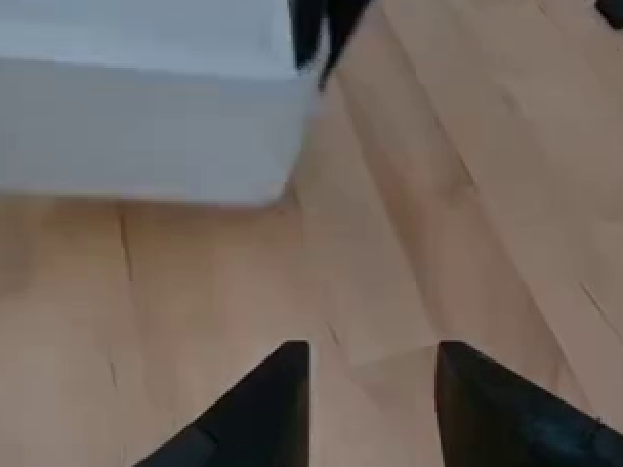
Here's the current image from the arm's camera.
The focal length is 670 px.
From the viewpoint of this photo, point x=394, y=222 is 34.6 centimetres away.
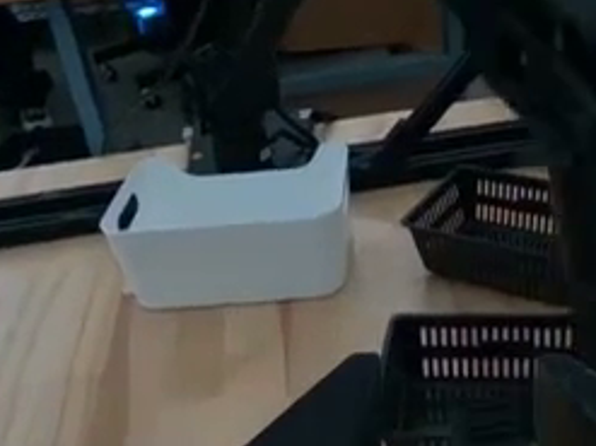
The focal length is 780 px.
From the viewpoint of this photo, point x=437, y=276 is 65.8 centimetres away.
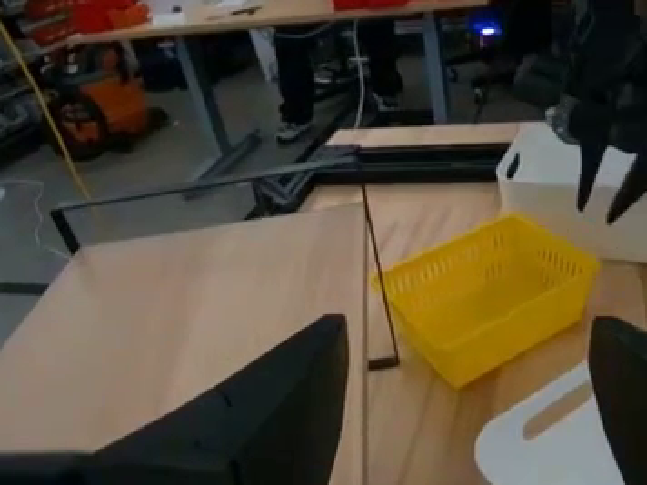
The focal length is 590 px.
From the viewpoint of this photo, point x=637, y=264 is 50.2 centimetres away.
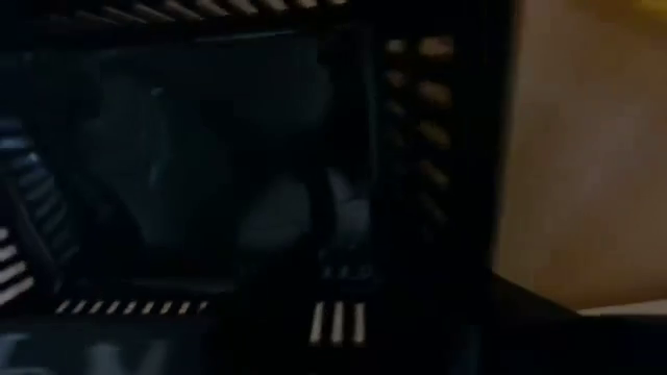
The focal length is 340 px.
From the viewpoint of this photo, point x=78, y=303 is 12.2 centimetres away.
